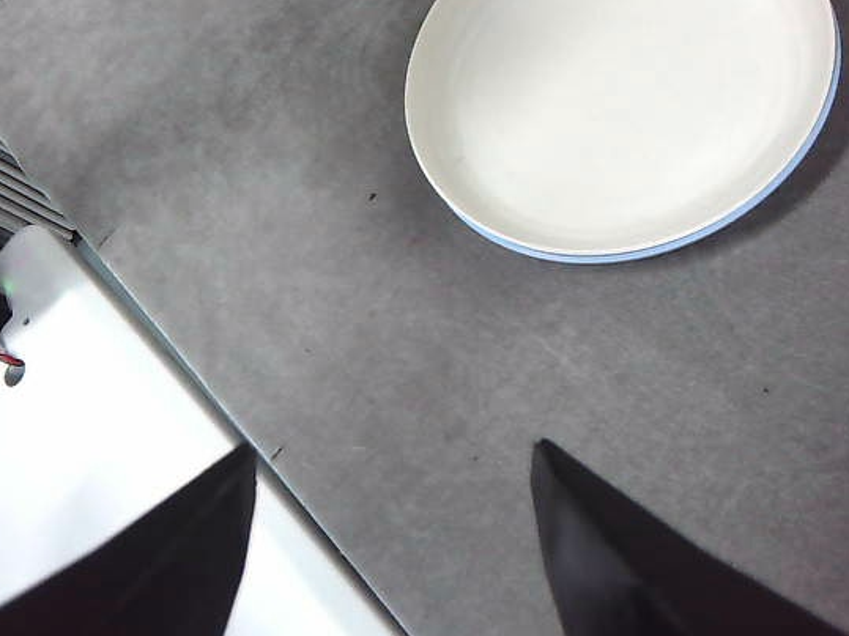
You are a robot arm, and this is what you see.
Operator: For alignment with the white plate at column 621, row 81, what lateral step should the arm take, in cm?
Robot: right 11.9 centimeters
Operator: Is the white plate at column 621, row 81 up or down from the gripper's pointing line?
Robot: up
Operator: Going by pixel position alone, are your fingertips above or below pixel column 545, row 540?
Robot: above
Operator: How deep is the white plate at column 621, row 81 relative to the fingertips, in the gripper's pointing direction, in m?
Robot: 0.281 meters
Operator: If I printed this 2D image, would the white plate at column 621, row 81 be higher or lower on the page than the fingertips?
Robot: higher
